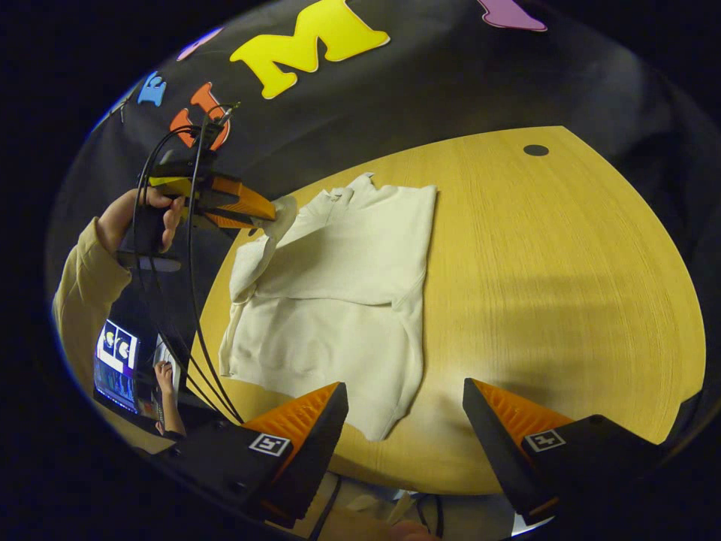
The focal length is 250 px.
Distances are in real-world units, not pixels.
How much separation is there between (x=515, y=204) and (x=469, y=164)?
17.1 centimetres

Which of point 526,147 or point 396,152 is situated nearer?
point 526,147

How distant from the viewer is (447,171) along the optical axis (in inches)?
16.72

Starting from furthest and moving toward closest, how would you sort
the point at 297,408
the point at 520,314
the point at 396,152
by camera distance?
the point at 396,152 → the point at 520,314 → the point at 297,408

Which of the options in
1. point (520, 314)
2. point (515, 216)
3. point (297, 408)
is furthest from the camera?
point (515, 216)

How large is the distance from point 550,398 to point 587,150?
522 millimetres

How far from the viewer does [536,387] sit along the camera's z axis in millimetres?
159

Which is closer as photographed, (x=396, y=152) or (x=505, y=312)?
(x=505, y=312)

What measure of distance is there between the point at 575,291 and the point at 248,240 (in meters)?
0.86

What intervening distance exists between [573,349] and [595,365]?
0.115 feet

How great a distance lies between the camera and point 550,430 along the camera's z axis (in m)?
0.05

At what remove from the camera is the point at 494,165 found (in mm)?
366

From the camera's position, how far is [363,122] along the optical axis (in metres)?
0.52

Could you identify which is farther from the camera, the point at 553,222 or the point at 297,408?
the point at 553,222

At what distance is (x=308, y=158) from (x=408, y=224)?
19.26 inches

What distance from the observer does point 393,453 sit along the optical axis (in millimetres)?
193

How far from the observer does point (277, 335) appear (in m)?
0.35

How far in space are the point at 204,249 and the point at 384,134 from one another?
970 mm

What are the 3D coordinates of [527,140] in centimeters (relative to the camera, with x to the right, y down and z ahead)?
(34.8, -33.6, 36.2)

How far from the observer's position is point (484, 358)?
0.21 meters

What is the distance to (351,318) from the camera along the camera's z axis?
305 mm

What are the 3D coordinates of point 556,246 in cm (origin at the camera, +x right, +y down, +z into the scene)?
(24.0, -3.6, 22.4)

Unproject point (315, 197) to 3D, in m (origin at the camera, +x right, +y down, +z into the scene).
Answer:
(-0.127, -0.223, 0.621)
